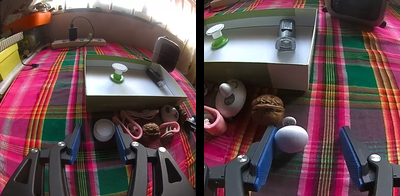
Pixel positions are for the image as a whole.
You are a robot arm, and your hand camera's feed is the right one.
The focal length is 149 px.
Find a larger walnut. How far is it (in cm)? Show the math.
Position in the image: (267, 109)
Endpoints: (250, 109), (284, 110)
Size in the image = √((284 - 250)² + (110 - 109)²) = 34 px
True size ≈ 2.9 cm
Depth = focal length · true size / size in the image = 149 · 2.9 / 34 = 12.7 cm
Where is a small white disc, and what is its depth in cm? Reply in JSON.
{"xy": [289, 121], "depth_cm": 12.0}
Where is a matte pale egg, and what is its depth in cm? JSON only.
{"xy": [291, 139], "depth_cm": 10.3}
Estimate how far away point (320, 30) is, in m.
0.236
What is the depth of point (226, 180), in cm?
5.6
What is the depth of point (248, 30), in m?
0.237
